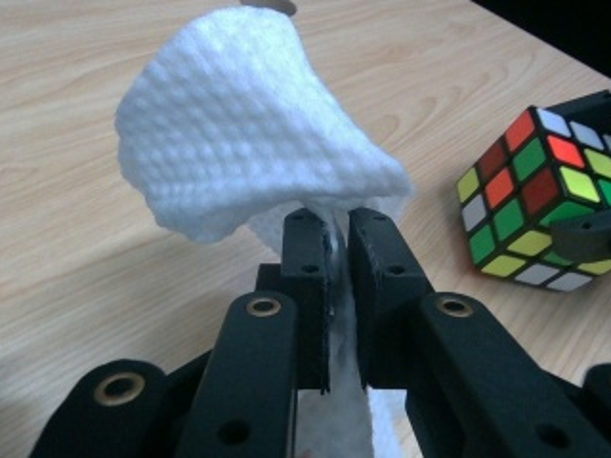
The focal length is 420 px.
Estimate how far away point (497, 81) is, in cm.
35.1
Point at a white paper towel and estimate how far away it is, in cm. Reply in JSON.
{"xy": [243, 147], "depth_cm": 10.1}
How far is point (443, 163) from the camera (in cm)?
26.1
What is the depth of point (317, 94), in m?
0.097
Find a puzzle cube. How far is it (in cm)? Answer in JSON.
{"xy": [556, 172], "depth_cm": 16.1}
